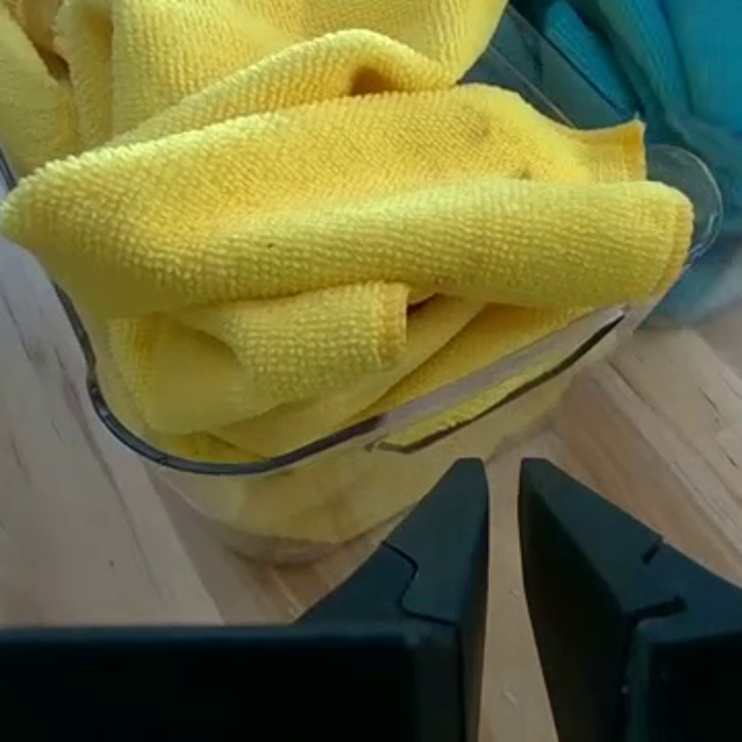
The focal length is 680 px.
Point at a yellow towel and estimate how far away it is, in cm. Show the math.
Pixel: (318, 225)
Edge pixels: (5, 230), (689, 230)
Size in the image = 689 − 5 = 684 px
Real size ≈ 14.0 cm
Depth = focal length × real size ÷ size in the image = 680 × 14.0 ÷ 684 = 13.9 cm
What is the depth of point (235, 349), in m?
0.137
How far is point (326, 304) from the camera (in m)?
0.135
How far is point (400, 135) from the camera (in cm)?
16.7
